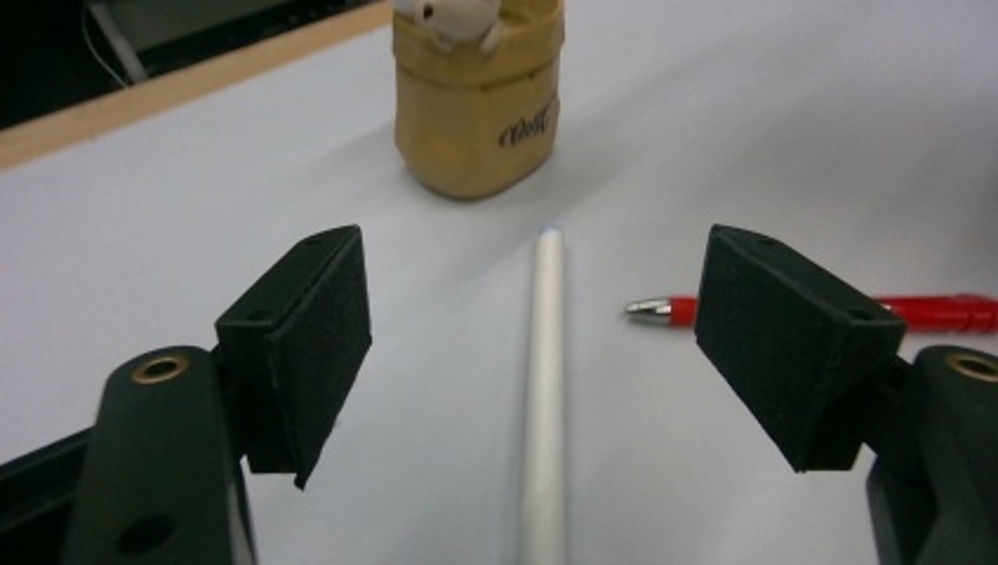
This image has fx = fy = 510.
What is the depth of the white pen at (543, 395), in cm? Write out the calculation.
True span ≈ 1.3 cm
Opposite edges: (526, 395), (563, 395)
Apparent span = 563 − 526 = 37 px
Depth = focal length × true span / apparent span = 510 × 1.3 / 37 = 17.9 cm
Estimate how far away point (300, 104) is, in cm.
32.9
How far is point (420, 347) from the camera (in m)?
0.199
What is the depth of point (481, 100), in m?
0.216
